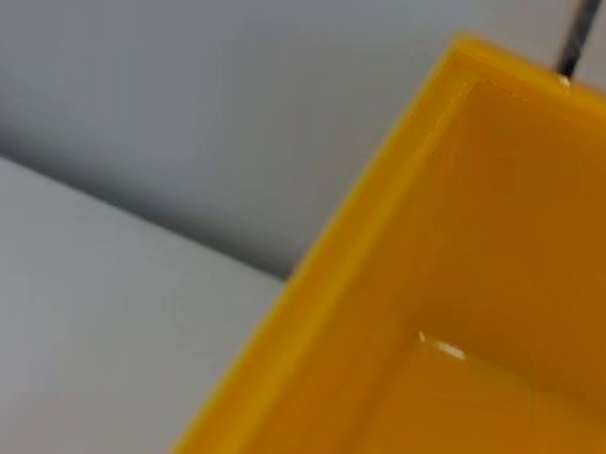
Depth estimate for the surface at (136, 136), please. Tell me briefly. About 15.2 inches.
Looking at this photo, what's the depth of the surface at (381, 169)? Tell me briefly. Around 10.6 inches.
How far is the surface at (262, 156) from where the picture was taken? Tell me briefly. Maybe 14.6 inches.
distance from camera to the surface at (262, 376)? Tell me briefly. About 9.0 inches.
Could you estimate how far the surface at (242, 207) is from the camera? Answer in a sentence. The surface at (242, 207) sits about 15.4 inches away.
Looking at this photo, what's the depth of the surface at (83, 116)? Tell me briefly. About 15.4 inches.
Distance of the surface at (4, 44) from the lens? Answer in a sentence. The surface at (4, 44) sits about 15.1 inches away.
